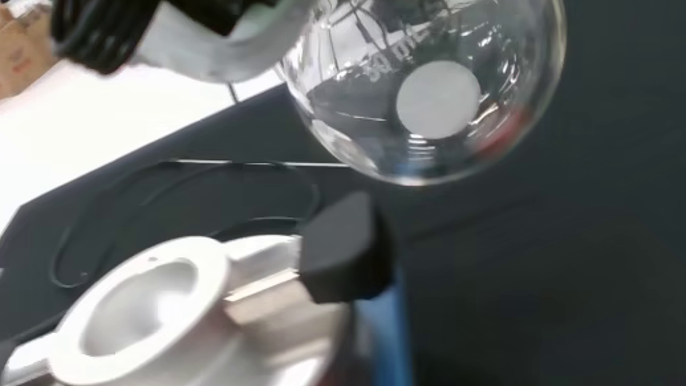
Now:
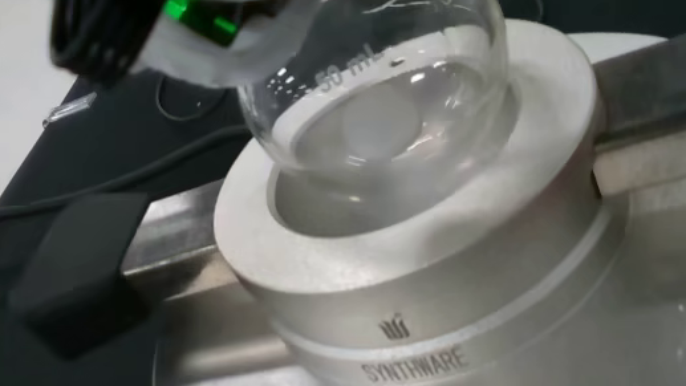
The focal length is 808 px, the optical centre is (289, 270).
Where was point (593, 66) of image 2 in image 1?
[232, 260]
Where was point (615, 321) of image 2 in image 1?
out of view
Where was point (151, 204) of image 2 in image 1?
[17, 347]
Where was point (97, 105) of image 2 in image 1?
[3, 279]
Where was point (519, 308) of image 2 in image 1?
[197, 383]
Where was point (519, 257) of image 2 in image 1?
[191, 357]
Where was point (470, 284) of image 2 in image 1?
[168, 372]
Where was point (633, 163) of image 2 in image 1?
[247, 308]
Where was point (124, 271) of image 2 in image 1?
out of view
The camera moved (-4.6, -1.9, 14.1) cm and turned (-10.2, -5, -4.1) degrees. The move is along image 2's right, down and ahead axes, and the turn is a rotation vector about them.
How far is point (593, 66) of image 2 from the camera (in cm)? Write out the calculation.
Same point in image 1: (232, 260)
Lens distortion: small
Without the rotation = (232, 260) rotated by (10.2, 5, 4.1) degrees = (308, 113)
Disparity in x = 308 - 593 = -285 px
Pixels from centre = 308 - 289 = 19 px
Depth = (focal length × move right - pixels from centre × move ahead) / disparity = (808 × (-4.6) - 19 × 14.1) / (-285) = (-3716.8 - 267.9) / (-285) = -3984.7 / (-285) = 14.0 cm
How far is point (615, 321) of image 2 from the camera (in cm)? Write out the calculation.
Same point in image 1: out of view, so can't triangulate
Depth by eye ≈ 13.7 cm
